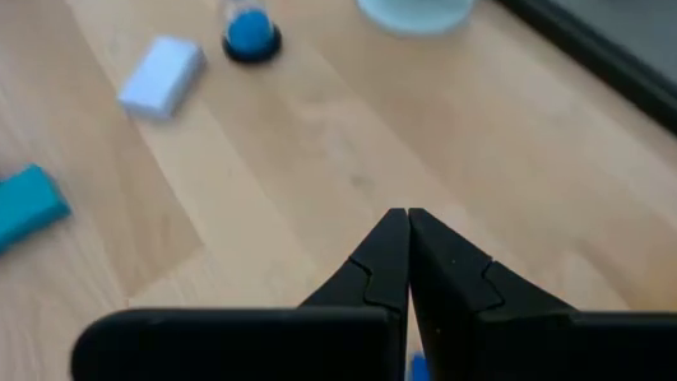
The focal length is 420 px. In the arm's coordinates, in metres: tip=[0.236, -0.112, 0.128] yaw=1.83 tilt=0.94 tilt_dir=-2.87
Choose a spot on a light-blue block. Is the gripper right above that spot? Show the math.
Light-blue block: pixel (15, 208)
Going straight down, the gripper lands at: (389, 326)
Offset right in the picture ~ -0.216 m
Offset up in the picture ~ 0.057 m
Picture right, in the arm's axes = (cos(yaw), sin(yaw)) = (cos(1.83), sin(1.83)) = (-0.256, 0.967)
Picture up, in the arm's axes = (-sin(yaw), cos(yaw)) = (-0.967, -0.256)
Move = offset right * picture right + offset up * picture up = -0.216 * (-0.256, 0.967) + 0.057 * (-0.967, -0.256) = (0.000, -0.223) m
New position = tip + move = (0.236, -0.112) + (0.000, -0.223) = (0.236, -0.335) m
Length of the move = sqrt(0.000**2 + (-0.223)**2) = 0.223 m
Lined up (within 0.02 m)? 0.223 >= 0.02, so no
